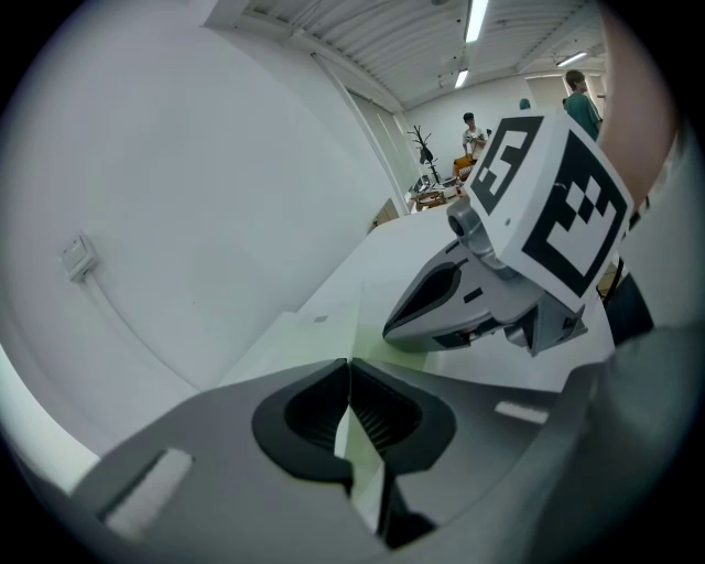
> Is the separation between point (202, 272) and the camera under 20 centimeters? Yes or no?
no
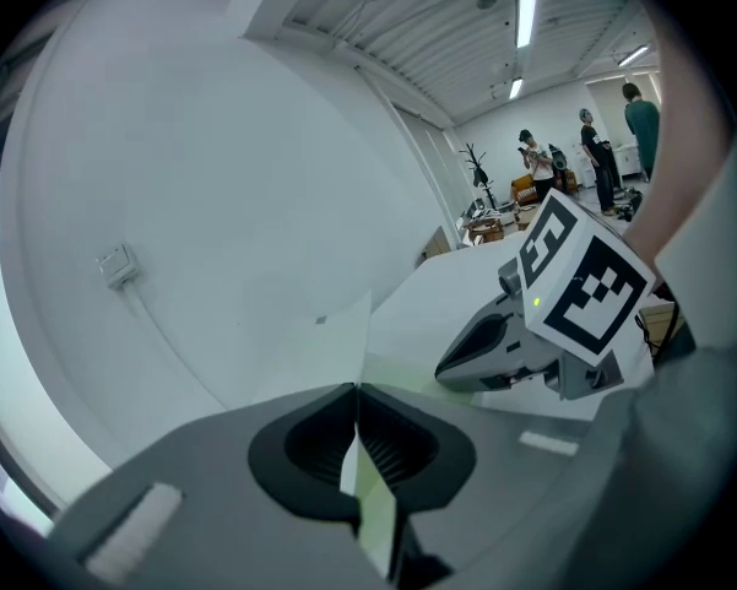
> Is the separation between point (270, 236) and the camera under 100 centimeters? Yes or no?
yes
